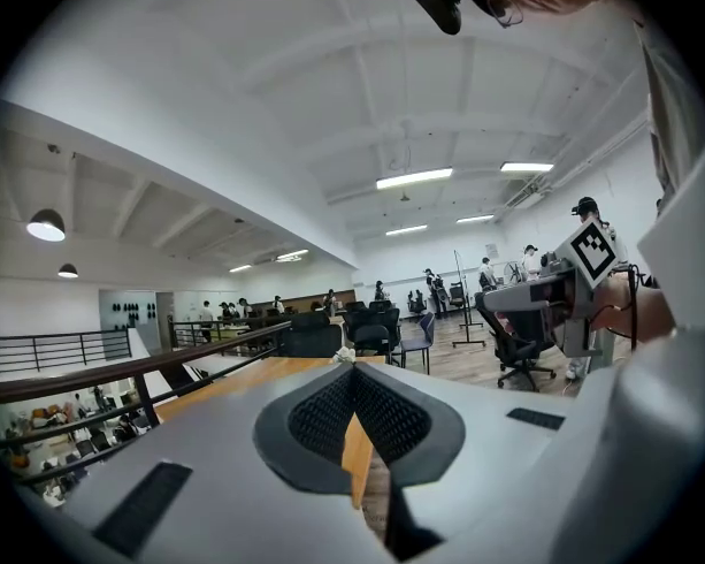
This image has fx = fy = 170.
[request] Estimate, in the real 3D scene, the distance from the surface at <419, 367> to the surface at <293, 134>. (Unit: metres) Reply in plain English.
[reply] Taking depth into account, the surface at <419, 367> and the surface at <293, 134> are 3.90m apart.
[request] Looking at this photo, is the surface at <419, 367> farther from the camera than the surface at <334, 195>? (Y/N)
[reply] N
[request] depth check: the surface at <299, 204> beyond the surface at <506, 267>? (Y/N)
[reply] N
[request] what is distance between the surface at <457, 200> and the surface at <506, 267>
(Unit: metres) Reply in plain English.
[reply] The estimated distance from the surface at <506, 267> to the surface at <457, 200> is 2.79m.
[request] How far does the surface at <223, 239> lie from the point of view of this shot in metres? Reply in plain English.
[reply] Judging by eye, the surface at <223, 239> is 4.30m from the camera.
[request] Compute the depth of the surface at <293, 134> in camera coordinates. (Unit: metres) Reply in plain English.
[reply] The surface at <293, 134> has a depth from the camera of 2.02m.
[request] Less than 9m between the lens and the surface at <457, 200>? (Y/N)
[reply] Y
